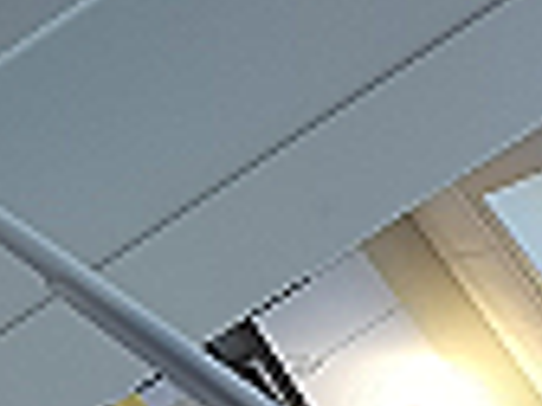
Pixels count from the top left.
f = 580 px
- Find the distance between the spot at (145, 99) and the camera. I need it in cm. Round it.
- 48 cm
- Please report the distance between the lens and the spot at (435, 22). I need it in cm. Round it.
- 51 cm
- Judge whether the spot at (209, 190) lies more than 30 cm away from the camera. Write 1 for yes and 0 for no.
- 1
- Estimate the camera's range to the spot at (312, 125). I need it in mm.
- 502 mm
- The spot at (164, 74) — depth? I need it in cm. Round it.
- 48 cm
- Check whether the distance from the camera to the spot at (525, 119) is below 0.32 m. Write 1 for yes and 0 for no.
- 0
